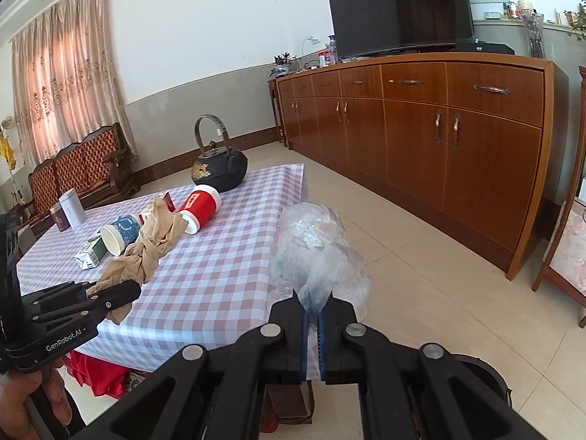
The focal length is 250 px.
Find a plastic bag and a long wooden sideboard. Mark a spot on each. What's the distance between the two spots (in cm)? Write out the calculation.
Plastic bag: at (313, 262), depth ≈ 11.3 cm
Long wooden sideboard: at (459, 138), depth ≈ 77.5 cm
Offset across the image ≈ 62.9 cm
Depth offset = 77.5 - 11.3 = 66.2 cm
Distance = sqrt(offset across the image^2 + depth offset^2) = sqrt(62.9^2 + 66.2^2) = 91.3 cm
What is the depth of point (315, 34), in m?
2.028
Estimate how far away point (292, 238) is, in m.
0.128
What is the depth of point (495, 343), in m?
0.524
